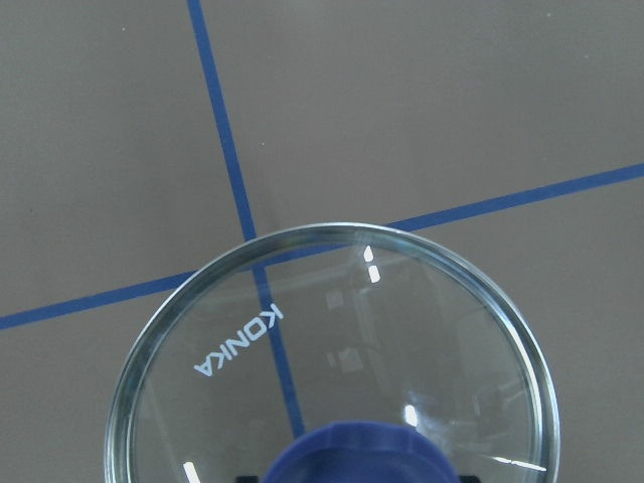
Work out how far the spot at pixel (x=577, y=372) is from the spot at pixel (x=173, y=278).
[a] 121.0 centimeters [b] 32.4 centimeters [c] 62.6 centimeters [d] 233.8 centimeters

b

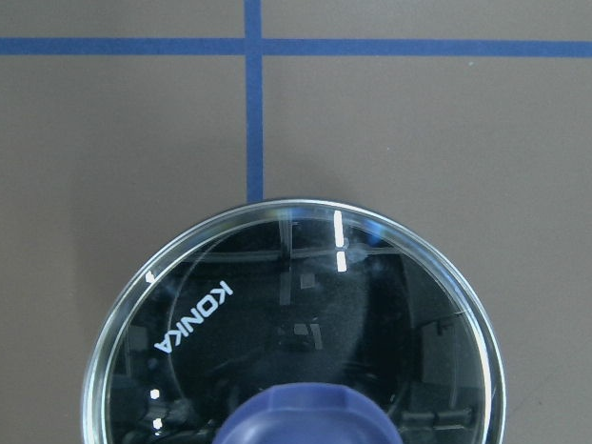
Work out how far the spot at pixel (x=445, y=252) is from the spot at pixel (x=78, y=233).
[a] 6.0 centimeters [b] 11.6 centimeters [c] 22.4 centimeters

c

